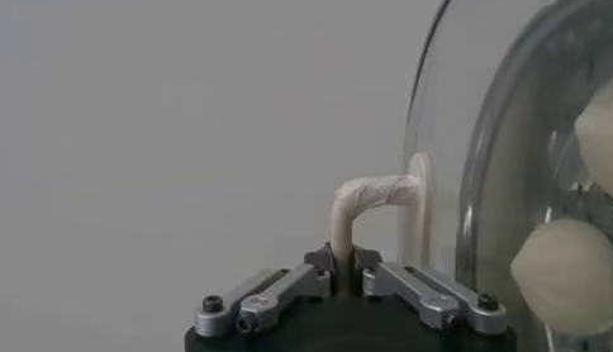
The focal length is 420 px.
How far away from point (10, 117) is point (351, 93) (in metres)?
0.415

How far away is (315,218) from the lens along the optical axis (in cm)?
49.9

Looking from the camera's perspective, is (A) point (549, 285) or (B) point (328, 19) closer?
(A) point (549, 285)

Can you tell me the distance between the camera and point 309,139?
0.507 metres

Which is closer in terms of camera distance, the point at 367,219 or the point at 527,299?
the point at 527,299

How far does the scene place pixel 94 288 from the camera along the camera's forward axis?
1.605 feet

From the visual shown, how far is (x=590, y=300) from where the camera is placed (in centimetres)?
25.3

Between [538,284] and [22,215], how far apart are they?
1.763ft

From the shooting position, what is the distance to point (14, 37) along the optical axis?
1.696 feet

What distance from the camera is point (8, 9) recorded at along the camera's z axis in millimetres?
520

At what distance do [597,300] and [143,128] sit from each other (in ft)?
1.547

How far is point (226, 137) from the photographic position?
1.658 ft

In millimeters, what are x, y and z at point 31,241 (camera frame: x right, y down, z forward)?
(-322, 76, 494)

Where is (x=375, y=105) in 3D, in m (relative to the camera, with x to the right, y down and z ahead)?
(0.085, -0.087, 0.512)

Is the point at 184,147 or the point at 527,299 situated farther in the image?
the point at 184,147

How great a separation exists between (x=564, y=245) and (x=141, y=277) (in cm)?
42.9

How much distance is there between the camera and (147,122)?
507 millimetres

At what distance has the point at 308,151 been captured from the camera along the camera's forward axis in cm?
50.5

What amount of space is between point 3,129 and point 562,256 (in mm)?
592

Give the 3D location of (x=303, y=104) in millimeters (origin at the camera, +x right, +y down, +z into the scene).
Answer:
(-4, -88, 511)

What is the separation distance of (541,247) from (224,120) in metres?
0.364
